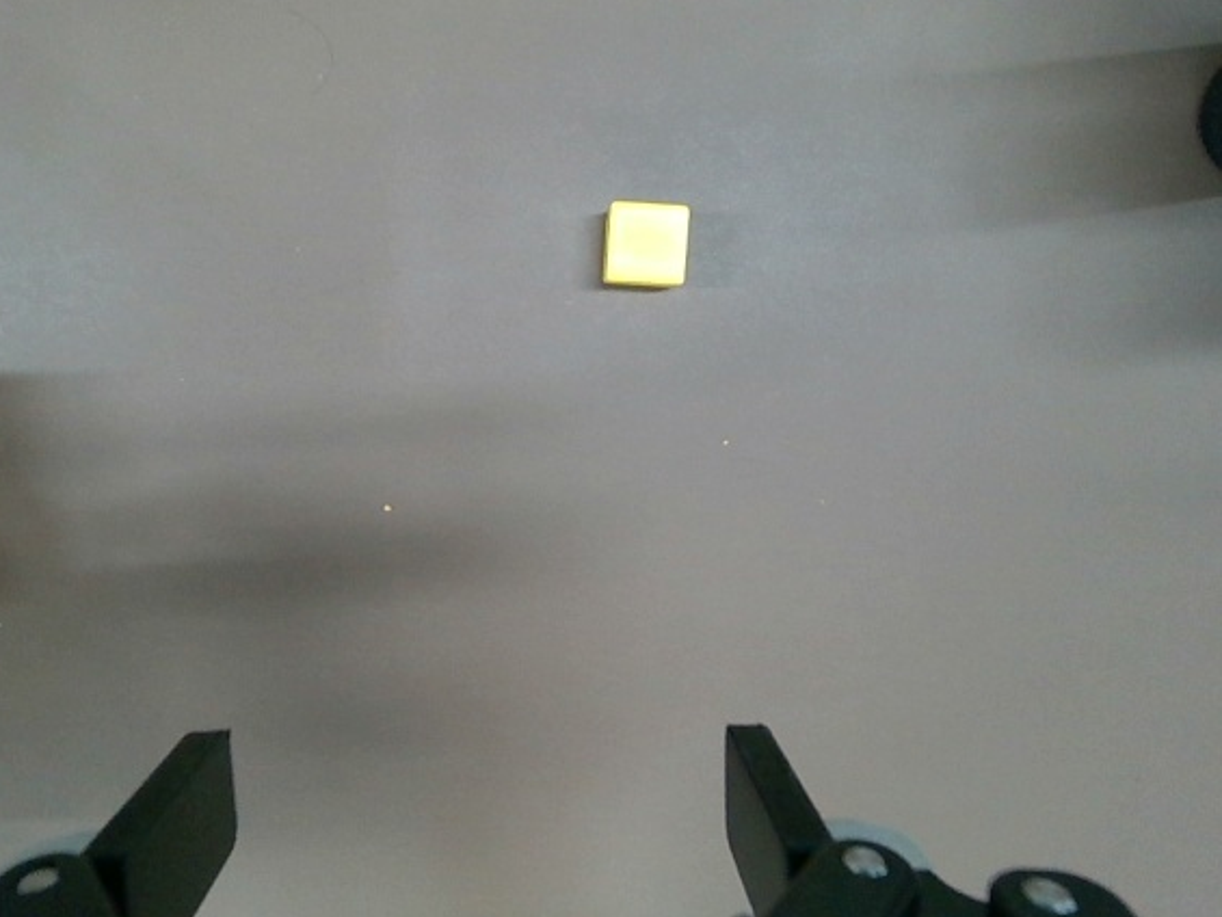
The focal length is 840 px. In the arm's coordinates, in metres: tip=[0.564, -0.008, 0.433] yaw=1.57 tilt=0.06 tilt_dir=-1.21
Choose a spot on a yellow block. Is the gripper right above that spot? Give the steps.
Yellow block: at (645, 245)
Spot straight below the gripper: (548, 437)
Gap right in the image ~ 0.065 m
Gap up in the image ~ 0.129 m
Image right, in the arm's axes = (cos(yaw), sin(yaw)) = (cos(1.57), sin(1.57)) = (0.001, 1.000)
Image up, in the arm's axes = (-sin(yaw), cos(yaw)) = (-1.000, 0.001)
Move = gap right * image right + gap up * image up = 0.065 * (0.001, 1.000) + 0.129 * (-1.000, 0.001) = (-0.129, 0.065) m
Target = tip + move = (0.564, -0.008) + (-0.129, 0.065) = (0.435, 0.057) m
Length of the move = sqrt((-0.129)**2 + 0.065**2) = 0.144 m
Lined up (within 0.02 m)? 0.144 >= 0.02, so no
